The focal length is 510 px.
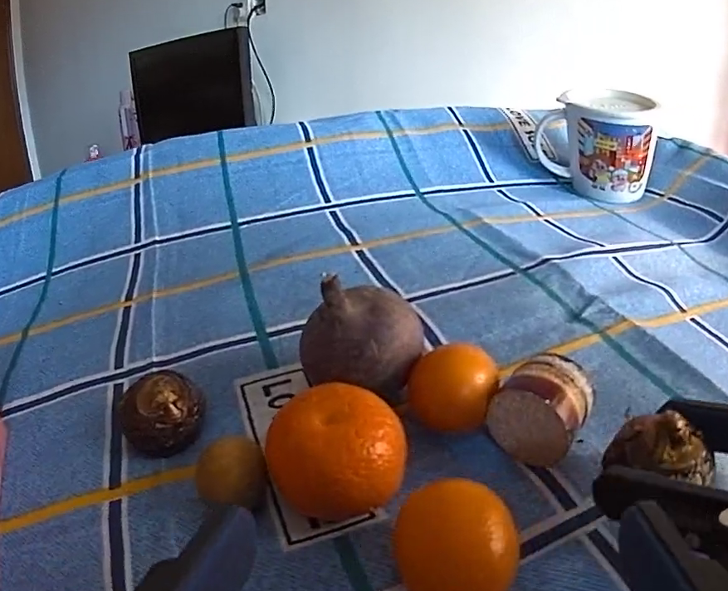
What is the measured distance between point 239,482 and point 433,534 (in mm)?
66

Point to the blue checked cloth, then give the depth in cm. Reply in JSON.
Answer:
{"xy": [617, 268], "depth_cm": 30.3}

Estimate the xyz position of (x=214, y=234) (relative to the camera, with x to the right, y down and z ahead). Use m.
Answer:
(-0.114, -0.048, 0.376)

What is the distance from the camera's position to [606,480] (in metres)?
0.130

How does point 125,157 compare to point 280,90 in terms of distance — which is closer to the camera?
point 125,157

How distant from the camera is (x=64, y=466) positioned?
18.2cm

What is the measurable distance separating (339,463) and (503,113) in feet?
1.541

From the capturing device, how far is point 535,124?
512mm

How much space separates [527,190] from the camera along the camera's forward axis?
0.450m

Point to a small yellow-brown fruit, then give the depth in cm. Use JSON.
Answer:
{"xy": [229, 471], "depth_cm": 15.4}

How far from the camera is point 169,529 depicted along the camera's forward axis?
0.506 ft

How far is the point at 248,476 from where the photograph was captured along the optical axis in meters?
0.155

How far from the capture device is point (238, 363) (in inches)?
9.34

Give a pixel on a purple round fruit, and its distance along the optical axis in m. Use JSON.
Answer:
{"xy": [363, 341], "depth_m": 0.186}

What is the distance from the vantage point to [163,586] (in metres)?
0.075

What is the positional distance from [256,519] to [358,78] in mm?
1492

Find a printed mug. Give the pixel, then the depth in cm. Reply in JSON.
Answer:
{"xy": [607, 144], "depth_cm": 40.1}

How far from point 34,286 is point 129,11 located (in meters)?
2.399

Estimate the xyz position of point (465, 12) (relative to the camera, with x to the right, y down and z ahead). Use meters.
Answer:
(0.234, -0.753, 1.167)

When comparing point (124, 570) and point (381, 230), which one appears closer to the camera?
point (124, 570)

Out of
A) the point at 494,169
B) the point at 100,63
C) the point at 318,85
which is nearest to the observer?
the point at 494,169
